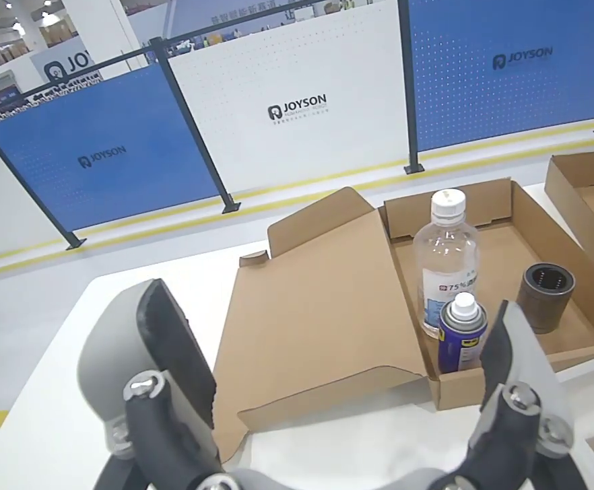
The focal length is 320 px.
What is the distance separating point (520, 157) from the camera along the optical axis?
2121mm

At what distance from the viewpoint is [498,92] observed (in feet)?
6.92

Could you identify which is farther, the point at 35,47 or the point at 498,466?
the point at 35,47

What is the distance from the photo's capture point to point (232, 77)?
2.21 meters

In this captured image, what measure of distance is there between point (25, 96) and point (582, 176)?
9.944 ft

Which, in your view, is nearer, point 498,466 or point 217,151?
point 498,466

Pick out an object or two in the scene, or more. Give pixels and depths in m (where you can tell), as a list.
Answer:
- clear bottle (446,257)
- blue spray can (460,335): 0.274 m
- black cylinder (546,296): 0.302 m

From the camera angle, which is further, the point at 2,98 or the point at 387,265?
the point at 2,98

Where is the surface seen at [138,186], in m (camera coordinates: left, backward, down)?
(1.211, -2.651, -0.446)

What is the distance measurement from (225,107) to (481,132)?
1.81m

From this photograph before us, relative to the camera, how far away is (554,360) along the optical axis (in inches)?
9.78

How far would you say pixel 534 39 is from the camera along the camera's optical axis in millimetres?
1905

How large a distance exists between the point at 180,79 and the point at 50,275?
5.611ft

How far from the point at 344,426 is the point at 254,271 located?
312mm

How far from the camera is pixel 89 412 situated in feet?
1.43

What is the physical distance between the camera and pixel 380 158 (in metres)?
2.45

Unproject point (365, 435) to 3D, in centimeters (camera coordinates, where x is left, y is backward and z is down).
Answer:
(-7.0, -31.0, 19.8)

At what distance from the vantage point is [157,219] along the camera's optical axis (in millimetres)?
2820
